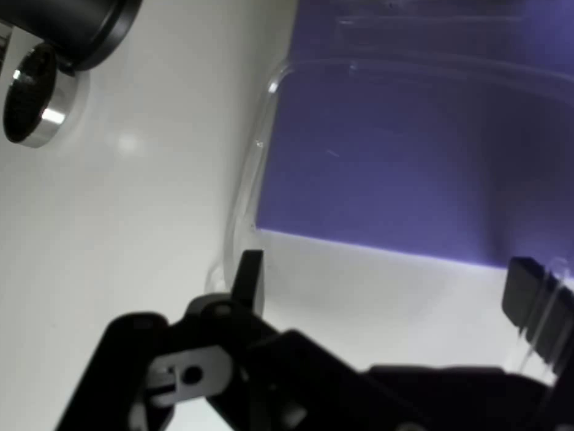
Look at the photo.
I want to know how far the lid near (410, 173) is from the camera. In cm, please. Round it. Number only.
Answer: 21
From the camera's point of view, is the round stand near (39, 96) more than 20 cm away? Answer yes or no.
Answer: Yes.
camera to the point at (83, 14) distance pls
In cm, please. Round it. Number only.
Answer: 36
